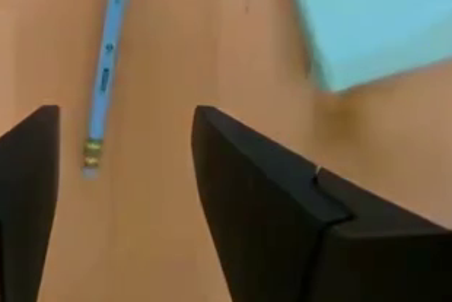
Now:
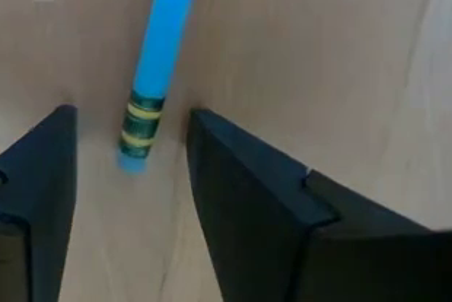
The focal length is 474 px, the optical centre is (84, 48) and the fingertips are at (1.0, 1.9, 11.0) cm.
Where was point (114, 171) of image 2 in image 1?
[78, 179]
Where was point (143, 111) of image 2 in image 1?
[92, 145]
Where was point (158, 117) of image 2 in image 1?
[100, 148]
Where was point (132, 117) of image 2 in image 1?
[87, 148]
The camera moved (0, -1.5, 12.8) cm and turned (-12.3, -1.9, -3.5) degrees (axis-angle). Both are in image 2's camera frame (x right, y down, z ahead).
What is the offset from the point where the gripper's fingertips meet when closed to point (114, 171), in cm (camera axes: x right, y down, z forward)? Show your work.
In image 1: (78, 179)
Lens distortion: small
With the camera's turn undone = (78, 179) rotated by (12.3, 1.9, 3.5) degrees = (89, 74)
Shift in y = 74 - 171 = -97 px
Pixels from centre = 74 - 48 = 26 px
Depth = (focal length * move down - pixels from centre * move ahead) / shift = (474 * (-1.5) - 26 * 12.8) / (-97) = (-711 - 332.8) / (-97) = -1043.8 / (-97) = 10.8 cm
Right of the camera = (x - centre x) * depth / focal length = (114 - 84) * 10.8 / 474 = 0.7 cm
Down from the camera = (y - centre y) * depth / focal length = (171 - 48) * 10.8 / 474 = 2.8 cm
From the fingertips = (right, down, depth) - fingertips = (0.7, 2.8, 10.8) - (1.0, 1.9, 11.0) = (-0.3, 0.9, -0.2) cm
Would closing now pinch that exact spot? yes
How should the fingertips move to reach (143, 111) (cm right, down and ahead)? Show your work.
In image 1: (92, 145)
Lens distortion: small
With the camera's turn undone = (92, 145) rotated by (12.3, 1.9, 3.5) degrees = (105, 43)
Shift in y = 43 - 111 = -68 px
Pixels from centre = 43 - 48 = -5 px
Depth = (focal length * move down - pixels from centre * move ahead) / shift = (474 * (-1.5) - (-5) * 12.8) / (-68) = (-711 - (-64)) / (-68) = -647 / (-68) = 9.5 cm
Right of the camera = (x - centre x) * depth / focal length = (143 - 84) * 9.5 / 474 = 1.2 cm
Down from the camera = (y - centre y) * depth / focal length = (111 - 48) * 9.5 / 474 = 1.3 cm
From the fingertips = (right, down, depth) - fingertips = (1.2, 1.3, 9.5) - (1.0, 1.9, 11.0) = (0.2, -0.6, -1.5) cm
Would closing now pinch that exact spot? maybe
